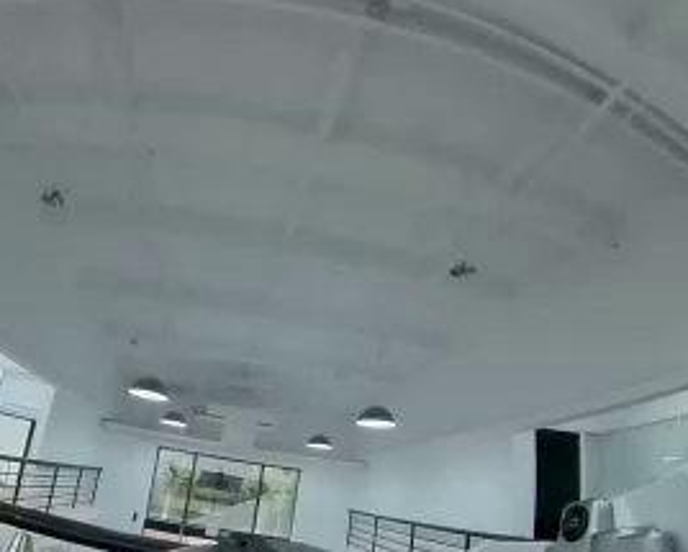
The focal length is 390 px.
Q1. what depth is the surface at 29,258 at
A1. 3.39 m.

Q2. How far does the camera sit from the surface at 234,80?
A2. 2.54 m.

Q3. How much distance separates the camera from the surface at 52,96?
A3. 2.35 m.

Q4. What's the z-distance of the surface at 342,234 from the camera?
A4. 3.95 m.

Q5. Compute the depth of the surface at 204,37 in camera coordinates.
A5. 2.24 m.

Q6. Out of the surface at 152,68 and the surface at 409,394, which one is the farther away?
A6. The surface at 409,394.

Q7. Let me check the distance from the surface at 29,258 to the surface at 234,80.
A7. 3.00 m.

